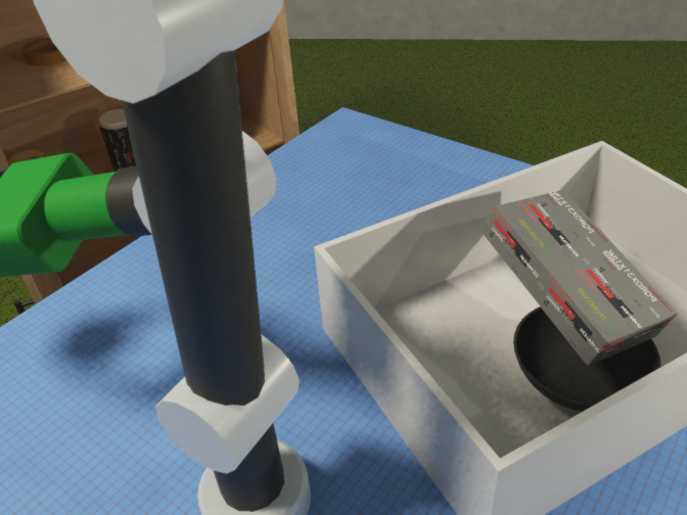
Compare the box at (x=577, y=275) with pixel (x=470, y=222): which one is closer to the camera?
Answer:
The box at (x=577, y=275)
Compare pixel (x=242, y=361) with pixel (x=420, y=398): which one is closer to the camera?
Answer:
Pixel (x=242, y=361)
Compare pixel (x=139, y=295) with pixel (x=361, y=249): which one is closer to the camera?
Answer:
Pixel (x=361, y=249)
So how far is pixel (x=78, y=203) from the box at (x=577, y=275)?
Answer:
448mm
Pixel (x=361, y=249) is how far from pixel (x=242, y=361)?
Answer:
289mm
